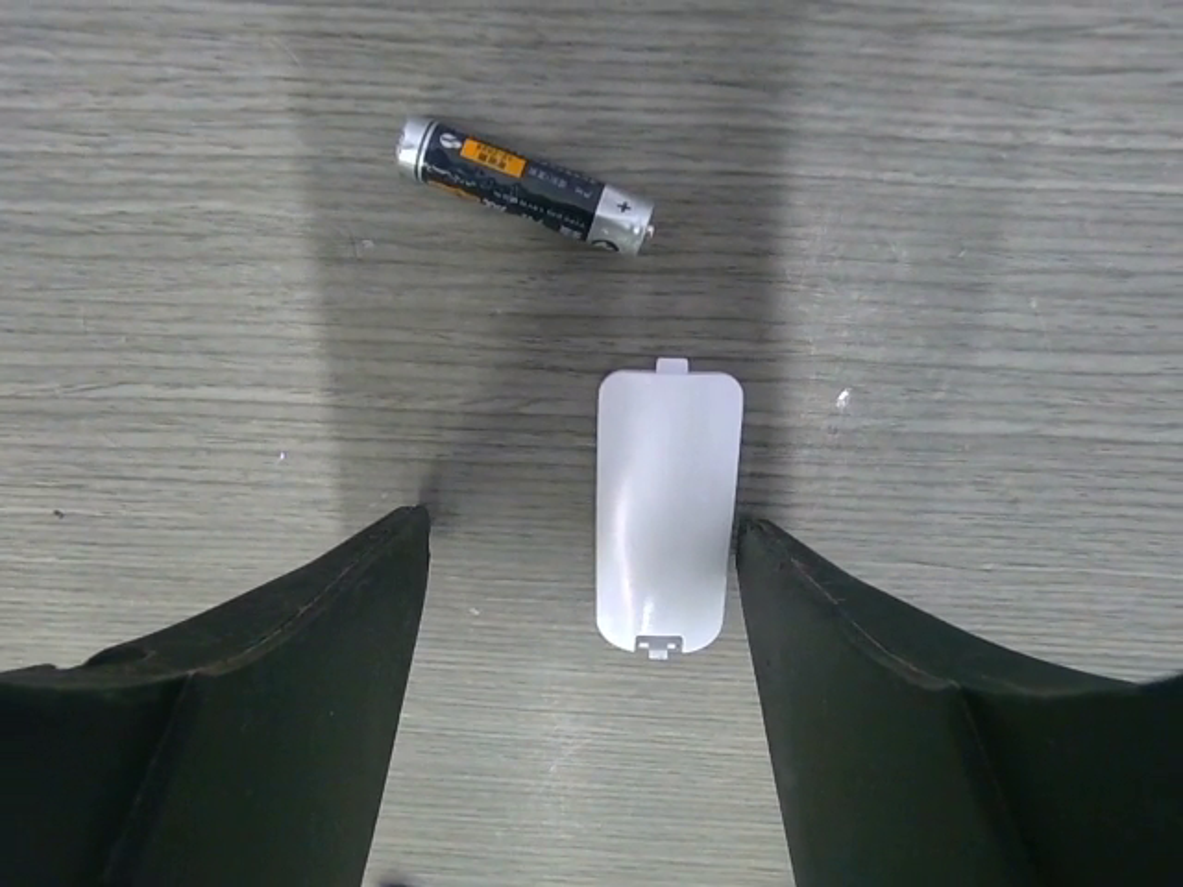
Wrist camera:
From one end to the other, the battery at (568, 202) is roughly 0.042 metres.
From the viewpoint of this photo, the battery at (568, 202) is 0.116 metres away.
